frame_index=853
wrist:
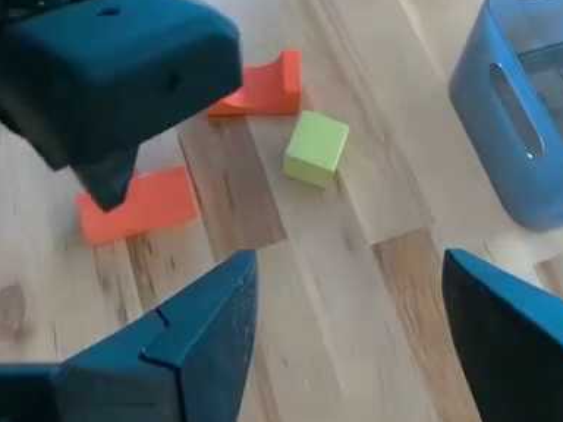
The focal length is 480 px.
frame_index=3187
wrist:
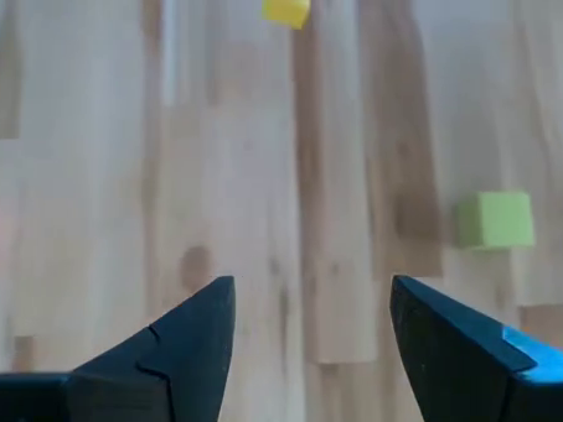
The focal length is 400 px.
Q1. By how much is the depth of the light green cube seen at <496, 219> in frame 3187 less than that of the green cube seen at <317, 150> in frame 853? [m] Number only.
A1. 0.047

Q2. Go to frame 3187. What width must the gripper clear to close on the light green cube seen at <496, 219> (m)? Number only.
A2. 0.044

